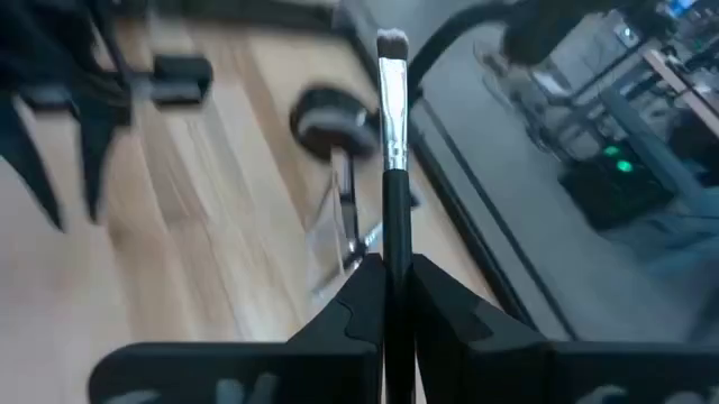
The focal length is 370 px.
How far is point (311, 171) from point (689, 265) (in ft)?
10.375

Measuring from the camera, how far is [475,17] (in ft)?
1.160

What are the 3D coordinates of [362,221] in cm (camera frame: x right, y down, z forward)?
(0.1, 2.2, 43.1)

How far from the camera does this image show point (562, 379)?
0.036 meters

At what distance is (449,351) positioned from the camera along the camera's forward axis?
6.5cm

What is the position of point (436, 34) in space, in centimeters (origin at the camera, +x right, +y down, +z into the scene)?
(7.6, -17.1, 36.8)

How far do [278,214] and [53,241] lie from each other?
18.2 cm

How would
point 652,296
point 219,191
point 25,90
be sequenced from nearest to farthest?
point 25,90 < point 219,191 < point 652,296

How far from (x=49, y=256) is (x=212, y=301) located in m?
0.122

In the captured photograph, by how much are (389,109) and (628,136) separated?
109.09 inches

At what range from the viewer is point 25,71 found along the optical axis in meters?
0.181

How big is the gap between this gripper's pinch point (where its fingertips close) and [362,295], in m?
0.035

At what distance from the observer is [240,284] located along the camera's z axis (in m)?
0.327

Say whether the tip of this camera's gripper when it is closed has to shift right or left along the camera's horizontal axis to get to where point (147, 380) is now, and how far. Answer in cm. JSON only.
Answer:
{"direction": "left", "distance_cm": 3.2}

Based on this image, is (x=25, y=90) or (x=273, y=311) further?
(x=273, y=311)

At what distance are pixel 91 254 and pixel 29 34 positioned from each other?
166 mm

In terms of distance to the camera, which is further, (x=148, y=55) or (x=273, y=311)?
(x=148, y=55)

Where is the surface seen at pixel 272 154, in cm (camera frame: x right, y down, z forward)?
(-10.1, -5.5, 41.4)

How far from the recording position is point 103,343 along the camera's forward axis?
25.9cm

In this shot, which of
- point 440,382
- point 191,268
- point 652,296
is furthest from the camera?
point 652,296

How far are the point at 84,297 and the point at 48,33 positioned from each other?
0.183 metres

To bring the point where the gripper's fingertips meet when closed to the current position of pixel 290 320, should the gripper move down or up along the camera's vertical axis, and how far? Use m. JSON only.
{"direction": "down", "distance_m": 0.090}

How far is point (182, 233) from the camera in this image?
32.3 centimetres

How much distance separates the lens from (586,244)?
90.84 inches

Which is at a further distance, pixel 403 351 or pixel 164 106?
pixel 164 106

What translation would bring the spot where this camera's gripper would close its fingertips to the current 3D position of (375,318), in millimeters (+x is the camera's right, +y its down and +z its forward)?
(-8, 3, -43)

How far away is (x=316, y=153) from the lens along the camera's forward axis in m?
0.447
